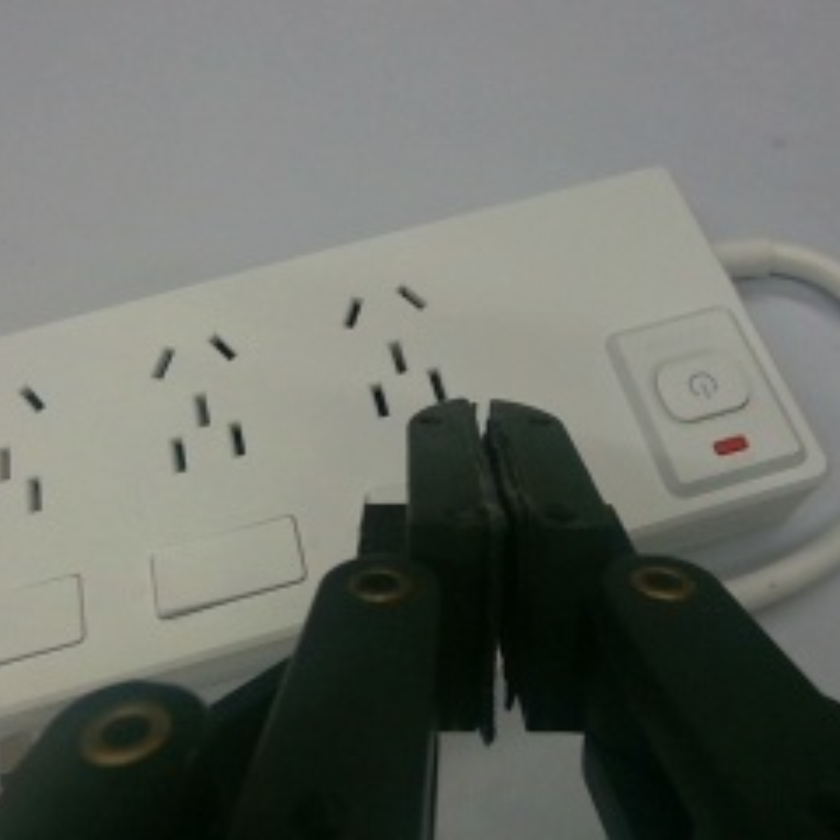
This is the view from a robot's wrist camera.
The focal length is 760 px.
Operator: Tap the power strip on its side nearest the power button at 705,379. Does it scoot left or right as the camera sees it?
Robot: left
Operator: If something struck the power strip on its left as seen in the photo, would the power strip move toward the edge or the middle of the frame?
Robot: the middle
